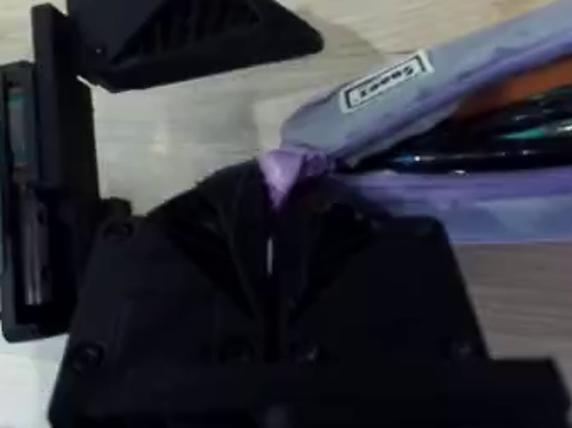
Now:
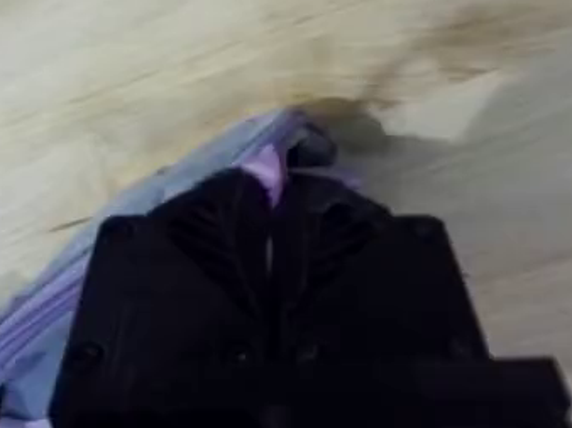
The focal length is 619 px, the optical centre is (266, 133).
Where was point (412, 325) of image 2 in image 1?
on the gripper
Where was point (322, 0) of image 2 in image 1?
out of view
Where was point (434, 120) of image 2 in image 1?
out of view
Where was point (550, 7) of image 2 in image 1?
out of view
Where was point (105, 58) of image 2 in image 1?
out of view
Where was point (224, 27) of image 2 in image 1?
out of view
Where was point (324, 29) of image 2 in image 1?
out of view
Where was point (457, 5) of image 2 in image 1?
out of view
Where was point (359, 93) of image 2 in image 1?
out of view
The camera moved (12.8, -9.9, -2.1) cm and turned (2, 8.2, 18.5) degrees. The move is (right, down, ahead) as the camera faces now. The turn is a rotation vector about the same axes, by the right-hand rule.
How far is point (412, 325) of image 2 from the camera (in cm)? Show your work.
Match in image 1: it moves with the camera, so can't triangulate
Estimated depth ≈ 11.9 cm
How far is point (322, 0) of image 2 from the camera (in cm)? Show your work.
Match in image 1: out of view, so can't triangulate
Estimated depth ≈ 30.8 cm
